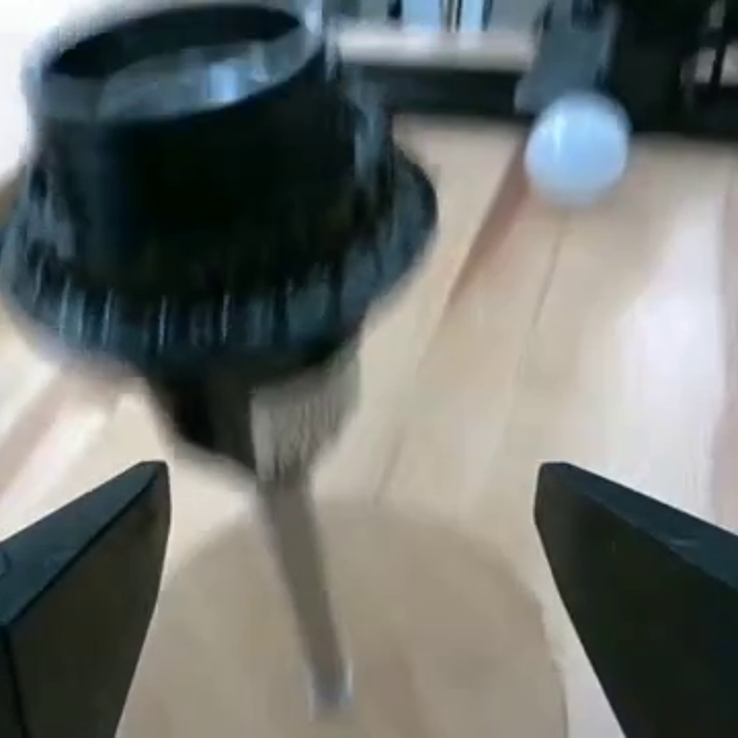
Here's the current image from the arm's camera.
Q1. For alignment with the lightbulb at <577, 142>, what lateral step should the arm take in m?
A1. The lateral shift required before the jaws line up with the lightbulb at <577, 142> is 0.17 m right.

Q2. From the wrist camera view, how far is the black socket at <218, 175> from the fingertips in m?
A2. Measured at the fingertips, my distance to the black socket at <218, 175> is 0.06 m.

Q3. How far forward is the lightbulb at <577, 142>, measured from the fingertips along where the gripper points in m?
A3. The fingertips would draw level with the lightbulb at <577, 142> after a forward move of 0.35 m.

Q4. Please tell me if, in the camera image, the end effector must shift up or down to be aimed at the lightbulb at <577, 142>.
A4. To face the lightbulb at <577, 142> head-on, the arm should shift in its camera frame up.

